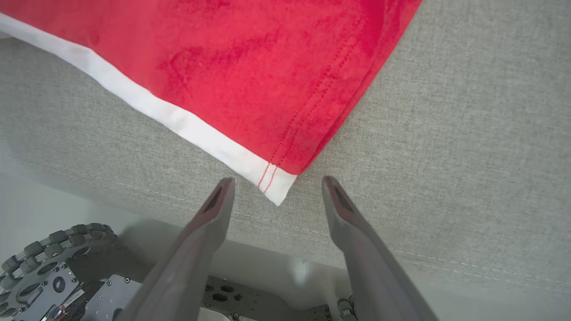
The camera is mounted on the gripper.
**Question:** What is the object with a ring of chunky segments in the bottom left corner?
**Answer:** It looks like a wheel with small black rollers around its rim.

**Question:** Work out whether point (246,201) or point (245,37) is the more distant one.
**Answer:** I think point (246,201).

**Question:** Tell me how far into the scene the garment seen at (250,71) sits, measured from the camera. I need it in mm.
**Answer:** That's 115 millimetres.

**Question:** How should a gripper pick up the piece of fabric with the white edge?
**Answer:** Pinch the nearby corner gently between the fingers and lift slowly so it doesn't slip or snag.

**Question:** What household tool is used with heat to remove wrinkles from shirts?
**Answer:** An iron

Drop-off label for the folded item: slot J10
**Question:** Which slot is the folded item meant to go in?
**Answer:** Slot J10

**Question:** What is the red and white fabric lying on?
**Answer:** A grey cloth surface

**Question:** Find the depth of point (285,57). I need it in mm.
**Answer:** Depth: 111 millimetres.

